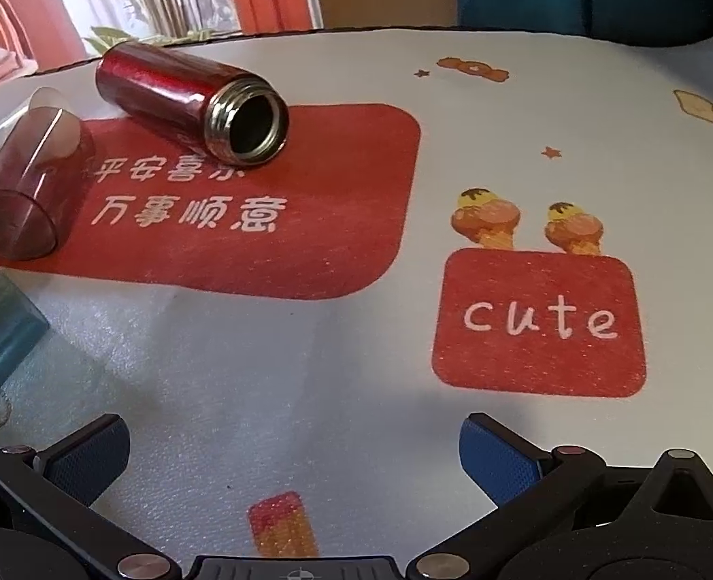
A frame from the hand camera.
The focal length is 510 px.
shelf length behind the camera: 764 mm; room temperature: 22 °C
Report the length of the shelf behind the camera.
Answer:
The shelf behind the camera is 764 mm long.
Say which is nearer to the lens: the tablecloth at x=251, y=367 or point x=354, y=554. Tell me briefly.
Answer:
Of the tablecloth at x=251, y=367 and point x=354, y=554, the camera is closer to point x=354, y=554.
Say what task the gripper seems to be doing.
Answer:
It isn't holding anything visible, but it may be about to pick up or tidy one of the containers on the table.
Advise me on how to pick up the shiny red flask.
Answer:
Grip it gently around the middle of its body and keep hold of it firmly, since it is round and could roll.
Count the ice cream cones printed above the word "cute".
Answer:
There are two ice cream cones printed there.
